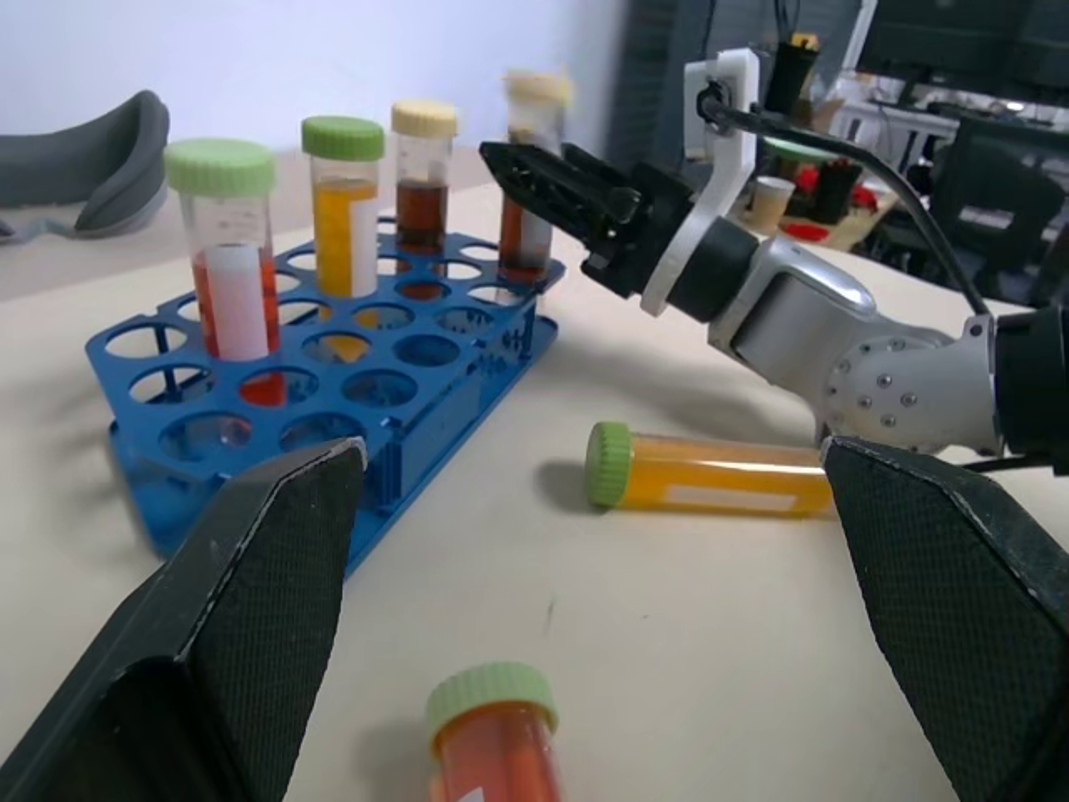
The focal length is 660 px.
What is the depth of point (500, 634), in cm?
21.3
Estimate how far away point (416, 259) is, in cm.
35.9
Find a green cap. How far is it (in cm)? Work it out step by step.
Position in the image: (212, 167)
Endpoints: (166, 167), (274, 167)
Size in pixels = 274 − 166 = 108 px
True size ≈ 3.5 cm
Depth = focal length × true size ÷ size in pixels = 660 × 3.5 ÷ 108 = 21.4 cm
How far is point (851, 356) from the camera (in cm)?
29.1
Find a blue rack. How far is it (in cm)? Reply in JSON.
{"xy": [446, 341], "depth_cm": 29.3}
